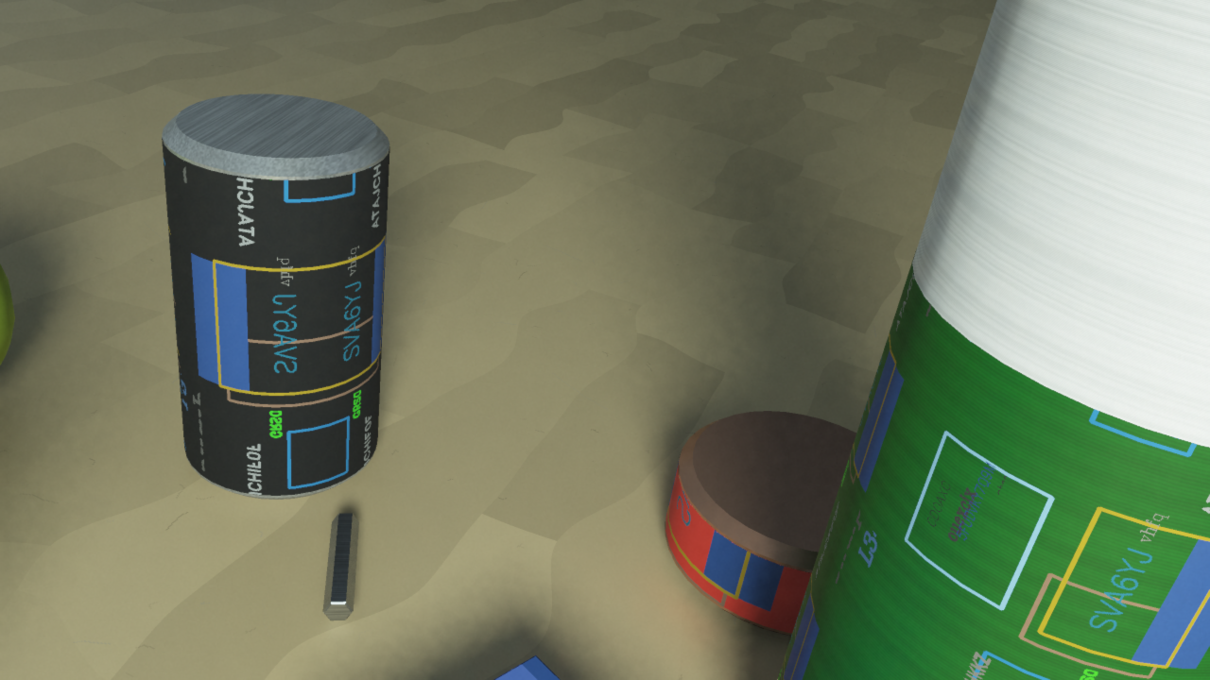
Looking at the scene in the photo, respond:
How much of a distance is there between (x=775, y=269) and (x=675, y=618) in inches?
11.37

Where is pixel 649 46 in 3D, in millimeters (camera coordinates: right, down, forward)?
(44, -288, 995)

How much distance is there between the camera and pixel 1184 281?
143 mm

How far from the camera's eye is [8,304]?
1.145ft

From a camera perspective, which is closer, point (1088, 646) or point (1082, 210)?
point (1082, 210)

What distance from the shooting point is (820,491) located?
0.332 m

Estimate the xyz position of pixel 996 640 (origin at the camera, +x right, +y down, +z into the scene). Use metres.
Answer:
(0.069, 0.053, 0.179)

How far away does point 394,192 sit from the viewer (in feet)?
1.927

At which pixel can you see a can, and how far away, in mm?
[277,289], 300 mm

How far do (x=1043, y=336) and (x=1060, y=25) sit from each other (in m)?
0.047

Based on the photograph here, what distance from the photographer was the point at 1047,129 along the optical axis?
152mm

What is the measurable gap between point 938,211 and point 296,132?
0.198 meters

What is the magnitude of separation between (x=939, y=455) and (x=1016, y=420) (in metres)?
0.018

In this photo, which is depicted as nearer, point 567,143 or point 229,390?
point 229,390

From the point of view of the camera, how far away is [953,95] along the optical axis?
3.277 feet

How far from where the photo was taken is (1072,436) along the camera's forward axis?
0.159m

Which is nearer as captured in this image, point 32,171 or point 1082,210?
point 1082,210

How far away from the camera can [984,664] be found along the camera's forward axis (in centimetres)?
18.2
